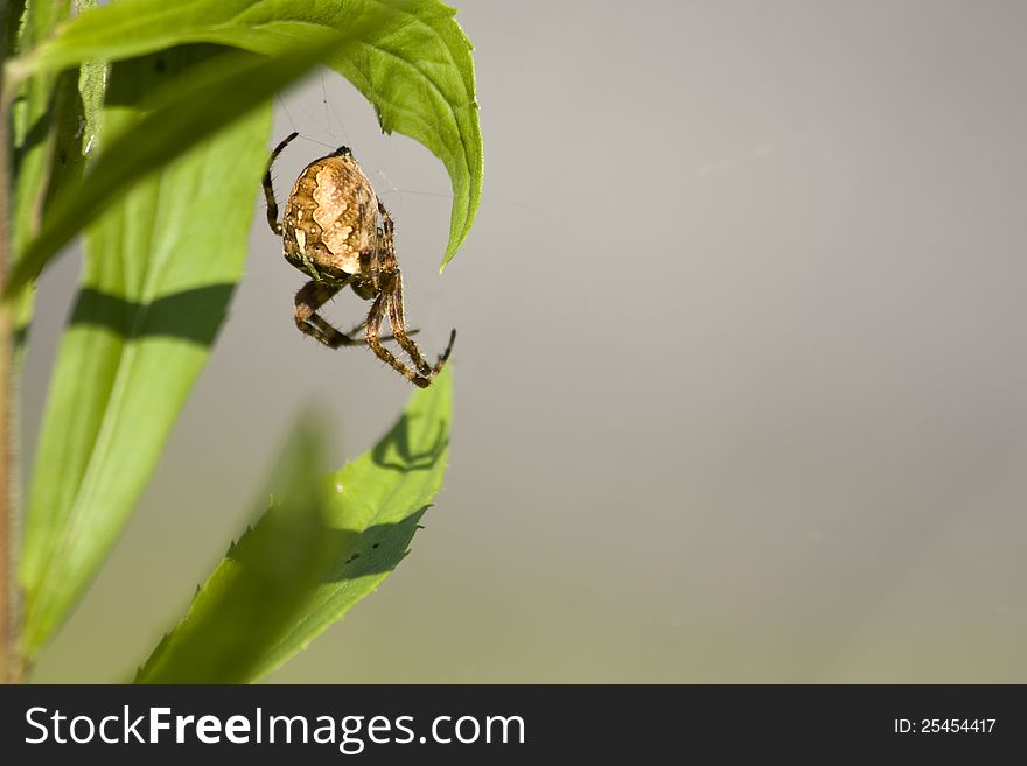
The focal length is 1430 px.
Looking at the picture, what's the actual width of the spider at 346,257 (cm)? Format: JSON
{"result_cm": 1.1}
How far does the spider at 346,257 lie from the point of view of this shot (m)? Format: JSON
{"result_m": 0.145}
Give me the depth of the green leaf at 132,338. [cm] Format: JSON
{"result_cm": 11.1}
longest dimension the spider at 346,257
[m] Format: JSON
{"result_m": 0.029}
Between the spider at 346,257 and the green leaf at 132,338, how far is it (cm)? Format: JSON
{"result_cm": 3.8}
